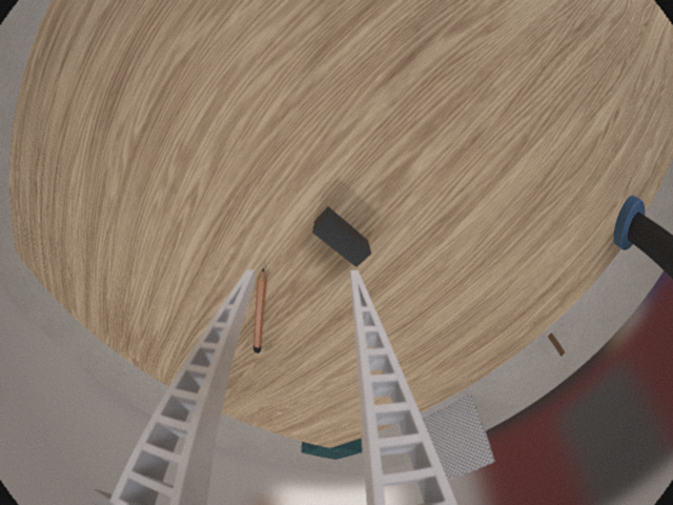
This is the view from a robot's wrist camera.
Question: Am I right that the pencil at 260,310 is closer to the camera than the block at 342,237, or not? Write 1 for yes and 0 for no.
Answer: 0

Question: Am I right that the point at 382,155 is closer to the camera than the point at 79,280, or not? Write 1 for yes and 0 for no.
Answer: 1

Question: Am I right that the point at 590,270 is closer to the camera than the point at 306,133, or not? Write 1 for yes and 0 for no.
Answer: 0

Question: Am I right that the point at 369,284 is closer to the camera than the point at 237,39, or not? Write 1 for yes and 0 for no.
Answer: 0

